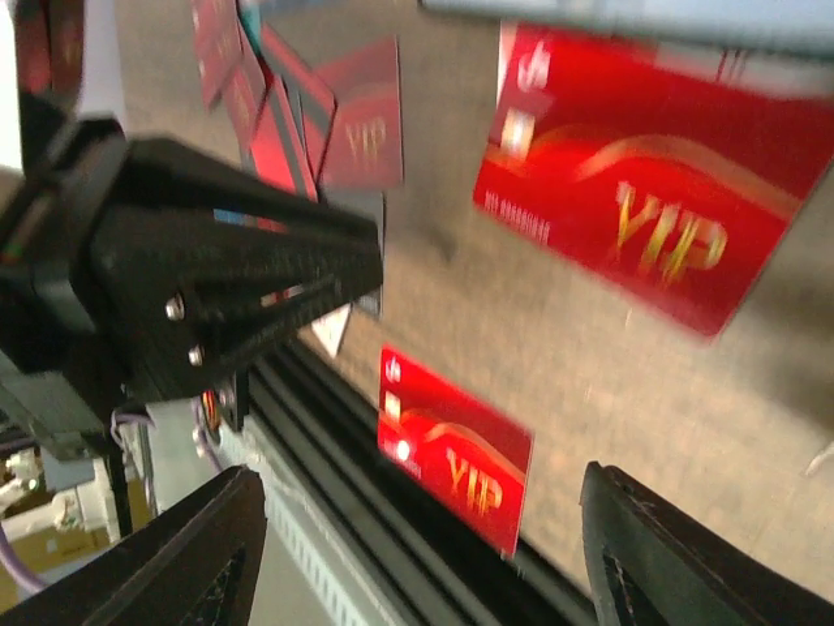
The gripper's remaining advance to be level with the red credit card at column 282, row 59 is 21.2 cm.
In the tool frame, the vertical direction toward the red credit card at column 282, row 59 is up.
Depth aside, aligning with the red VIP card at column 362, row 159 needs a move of 2.5 cm to the left and 3.9 cm up.
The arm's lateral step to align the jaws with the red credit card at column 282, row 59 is 7.1 cm to the left.
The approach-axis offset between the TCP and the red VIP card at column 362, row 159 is 15.0 cm.
